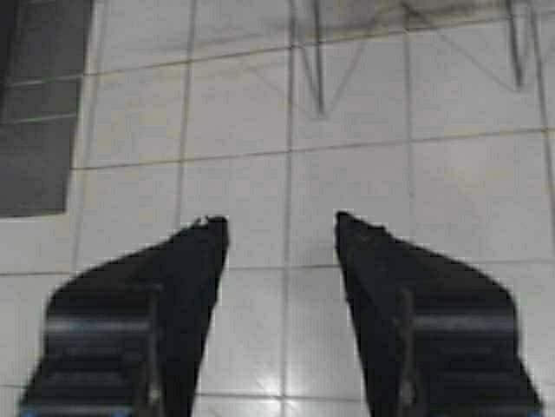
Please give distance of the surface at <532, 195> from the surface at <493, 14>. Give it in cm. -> 44.6cm
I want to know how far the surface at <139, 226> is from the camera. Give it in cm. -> 143.5cm
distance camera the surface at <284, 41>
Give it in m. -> 1.456m
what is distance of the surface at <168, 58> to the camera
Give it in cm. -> 153.2cm
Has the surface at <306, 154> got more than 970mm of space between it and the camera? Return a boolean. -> True
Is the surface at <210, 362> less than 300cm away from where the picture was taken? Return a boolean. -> True
